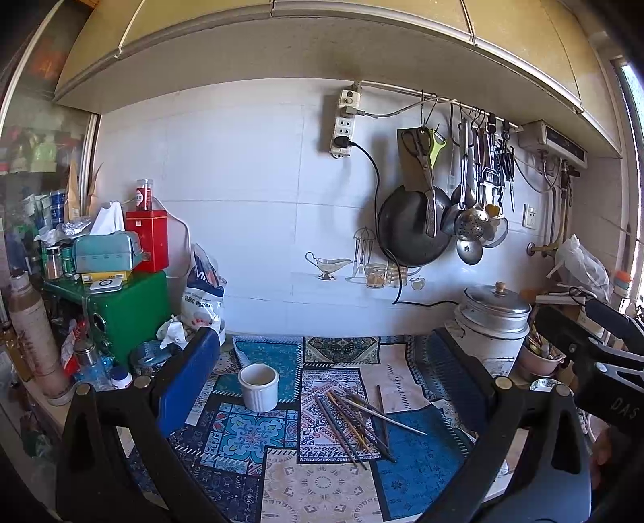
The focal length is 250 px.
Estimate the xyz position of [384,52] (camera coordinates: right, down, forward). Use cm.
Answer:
(14.1, -46.7, 40.1)

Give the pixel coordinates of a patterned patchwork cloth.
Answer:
[322, 483]

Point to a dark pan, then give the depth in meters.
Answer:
(411, 231), 0.606 meters

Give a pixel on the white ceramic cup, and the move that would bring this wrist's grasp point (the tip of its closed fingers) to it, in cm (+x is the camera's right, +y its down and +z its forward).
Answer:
[259,386], offset (-13.5, 23.6, 33.1)

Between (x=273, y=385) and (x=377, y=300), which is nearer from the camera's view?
(x=273, y=385)

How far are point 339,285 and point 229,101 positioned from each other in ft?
2.138

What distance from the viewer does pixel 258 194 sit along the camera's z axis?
660 mm

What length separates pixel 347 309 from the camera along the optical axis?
0.737m

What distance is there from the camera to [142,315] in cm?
53.5

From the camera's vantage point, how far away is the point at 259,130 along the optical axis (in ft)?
2.024

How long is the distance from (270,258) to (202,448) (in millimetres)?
532

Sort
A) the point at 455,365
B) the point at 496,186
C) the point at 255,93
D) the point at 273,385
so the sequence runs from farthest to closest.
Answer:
the point at 255,93, the point at 496,186, the point at 273,385, the point at 455,365

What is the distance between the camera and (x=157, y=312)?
1.993ft

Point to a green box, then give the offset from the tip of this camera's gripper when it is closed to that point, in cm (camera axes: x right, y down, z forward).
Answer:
[129, 310], offset (-49.4, 9.6, 34.9)

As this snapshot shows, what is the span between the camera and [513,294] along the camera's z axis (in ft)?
1.912

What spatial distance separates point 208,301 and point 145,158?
534mm

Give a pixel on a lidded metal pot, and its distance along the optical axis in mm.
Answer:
(495, 322), 510 mm

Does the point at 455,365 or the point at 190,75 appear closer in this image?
the point at 455,365

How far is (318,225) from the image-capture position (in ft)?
2.232

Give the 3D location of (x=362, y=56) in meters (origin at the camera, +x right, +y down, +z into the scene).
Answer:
(0.093, -0.479, 0.436)

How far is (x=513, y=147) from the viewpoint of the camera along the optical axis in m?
0.605

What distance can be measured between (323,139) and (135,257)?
614mm
